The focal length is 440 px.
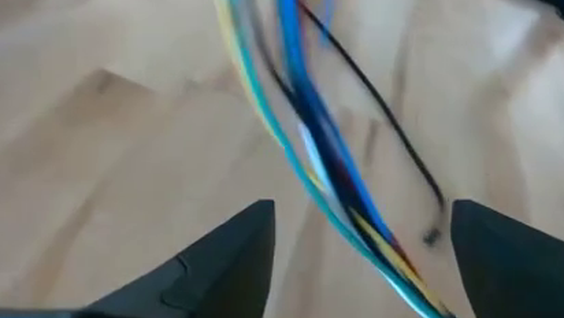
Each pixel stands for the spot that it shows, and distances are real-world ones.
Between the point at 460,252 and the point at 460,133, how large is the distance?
0.239 meters

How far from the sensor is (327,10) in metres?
0.397

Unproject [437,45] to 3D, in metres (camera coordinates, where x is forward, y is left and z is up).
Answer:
(0.416, -0.151, 0.110)

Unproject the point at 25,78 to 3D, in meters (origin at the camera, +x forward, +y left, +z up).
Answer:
(0.231, 0.128, 0.040)

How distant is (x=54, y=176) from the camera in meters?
0.196

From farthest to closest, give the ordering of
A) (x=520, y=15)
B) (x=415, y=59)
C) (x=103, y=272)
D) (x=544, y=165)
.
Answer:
(x=520, y=15), (x=415, y=59), (x=544, y=165), (x=103, y=272)

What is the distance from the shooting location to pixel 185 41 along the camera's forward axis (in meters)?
0.294

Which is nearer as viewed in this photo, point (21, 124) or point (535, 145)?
point (21, 124)

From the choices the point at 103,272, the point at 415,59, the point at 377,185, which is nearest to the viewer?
the point at 103,272

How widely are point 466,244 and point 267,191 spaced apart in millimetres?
137

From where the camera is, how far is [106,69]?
0.830 feet

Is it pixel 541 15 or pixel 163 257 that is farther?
pixel 541 15

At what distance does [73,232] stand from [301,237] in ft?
0.312

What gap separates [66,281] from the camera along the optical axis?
0.167 meters

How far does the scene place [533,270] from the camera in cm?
6.9

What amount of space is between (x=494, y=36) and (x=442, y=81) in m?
0.177

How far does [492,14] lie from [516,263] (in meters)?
0.556

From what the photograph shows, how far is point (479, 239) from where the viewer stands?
0.287ft

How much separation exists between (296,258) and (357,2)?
0.314m

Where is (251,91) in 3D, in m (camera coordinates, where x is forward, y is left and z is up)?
(0.277, 0.019, 0.042)

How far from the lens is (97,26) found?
0.279 m

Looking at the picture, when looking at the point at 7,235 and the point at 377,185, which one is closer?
the point at 7,235

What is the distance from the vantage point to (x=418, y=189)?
10.10 inches
